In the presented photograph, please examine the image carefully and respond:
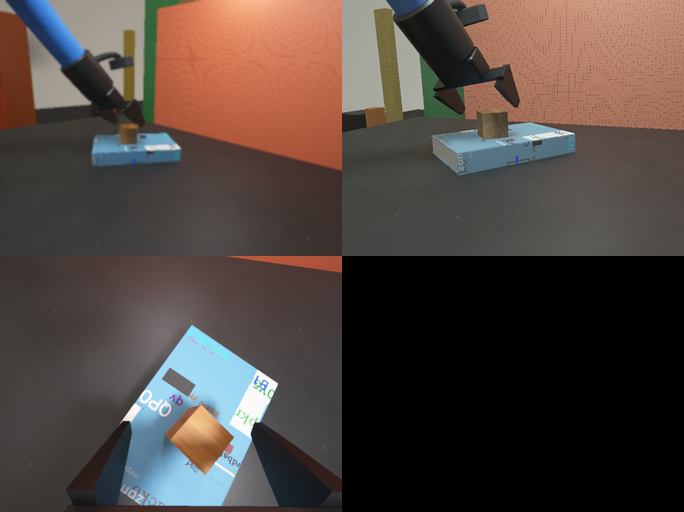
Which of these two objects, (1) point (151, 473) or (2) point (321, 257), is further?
(2) point (321, 257)

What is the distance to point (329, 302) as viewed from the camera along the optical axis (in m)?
0.269

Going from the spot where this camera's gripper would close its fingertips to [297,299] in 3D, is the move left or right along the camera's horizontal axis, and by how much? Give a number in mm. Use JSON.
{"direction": "right", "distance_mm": 194}

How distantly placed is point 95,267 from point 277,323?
28.1 cm

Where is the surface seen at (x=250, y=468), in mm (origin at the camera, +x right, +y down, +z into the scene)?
(97, 103, 190)

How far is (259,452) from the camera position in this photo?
0.111 m

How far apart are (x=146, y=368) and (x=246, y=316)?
0.568 ft

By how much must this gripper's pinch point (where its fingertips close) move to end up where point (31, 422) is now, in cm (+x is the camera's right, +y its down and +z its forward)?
(-16.5, 0.8, 4.5)

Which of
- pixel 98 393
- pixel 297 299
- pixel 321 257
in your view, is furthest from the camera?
pixel 321 257

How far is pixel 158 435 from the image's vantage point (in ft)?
0.510

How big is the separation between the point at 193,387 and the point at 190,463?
77mm

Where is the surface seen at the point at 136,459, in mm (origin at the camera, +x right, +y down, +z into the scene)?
(-33, 72, 148)

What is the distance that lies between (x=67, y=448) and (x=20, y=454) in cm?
4.5

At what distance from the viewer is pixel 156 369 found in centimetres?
19.8

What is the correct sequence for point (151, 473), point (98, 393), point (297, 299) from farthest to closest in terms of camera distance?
point (297, 299) > point (98, 393) > point (151, 473)

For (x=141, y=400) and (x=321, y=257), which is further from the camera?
(x=321, y=257)

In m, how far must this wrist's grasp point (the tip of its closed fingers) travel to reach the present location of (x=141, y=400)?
0.063

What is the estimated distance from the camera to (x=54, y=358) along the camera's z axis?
18.3 centimetres

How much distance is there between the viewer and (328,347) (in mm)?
247

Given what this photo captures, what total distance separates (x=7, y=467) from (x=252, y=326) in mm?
343

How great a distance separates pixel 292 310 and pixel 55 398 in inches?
14.25

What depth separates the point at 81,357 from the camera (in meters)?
0.188

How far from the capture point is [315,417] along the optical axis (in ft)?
0.714

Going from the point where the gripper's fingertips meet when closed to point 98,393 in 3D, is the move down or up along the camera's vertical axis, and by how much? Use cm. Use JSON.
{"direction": "up", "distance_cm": 2.3}

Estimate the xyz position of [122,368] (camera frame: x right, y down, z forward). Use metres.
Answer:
(-0.061, -0.020, 0.192)

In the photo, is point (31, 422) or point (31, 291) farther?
point (31, 291)

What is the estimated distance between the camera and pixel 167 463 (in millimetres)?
151
